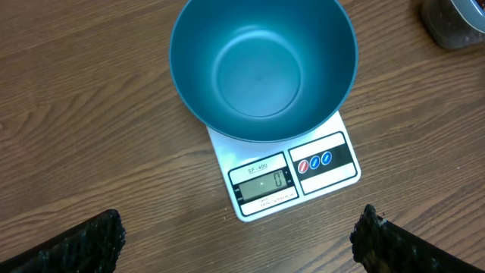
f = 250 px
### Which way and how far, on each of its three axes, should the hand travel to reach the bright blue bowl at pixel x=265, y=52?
Right: 2.6 centimetres, up: 3.4 centimetres, forward: 23.0 centimetres.

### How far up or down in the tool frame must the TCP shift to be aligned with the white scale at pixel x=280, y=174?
Down: 9.0 centimetres.

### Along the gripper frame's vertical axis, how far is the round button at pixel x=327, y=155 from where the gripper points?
Down: 7.2 centimetres.

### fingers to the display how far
18.8 centimetres.

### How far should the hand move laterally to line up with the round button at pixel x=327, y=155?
Right: 9.8 centimetres.

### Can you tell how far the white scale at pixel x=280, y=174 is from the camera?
28.2 centimetres.

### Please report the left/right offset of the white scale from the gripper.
Right: 4.3 centimetres.

